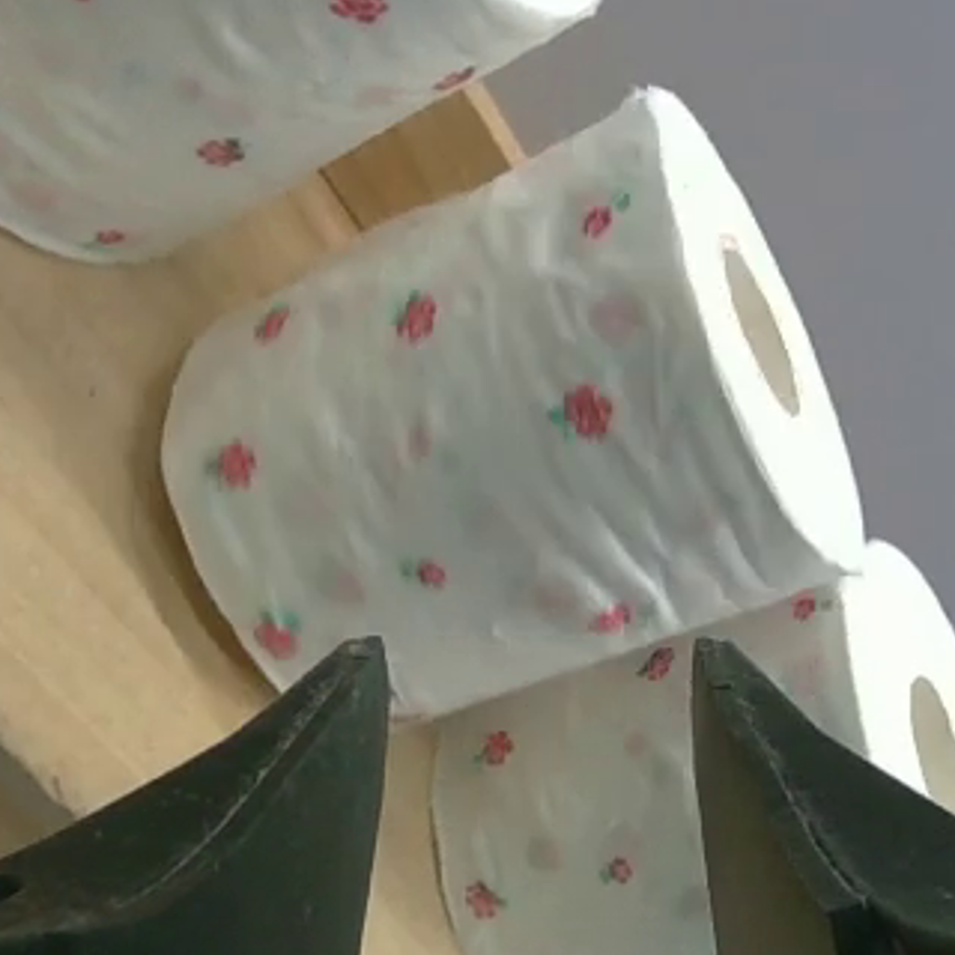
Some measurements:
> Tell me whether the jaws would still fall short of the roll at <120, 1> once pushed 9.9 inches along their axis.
No.
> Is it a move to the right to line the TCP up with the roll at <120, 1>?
No.
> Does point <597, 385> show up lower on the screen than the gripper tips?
No.
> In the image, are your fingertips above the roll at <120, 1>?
No.
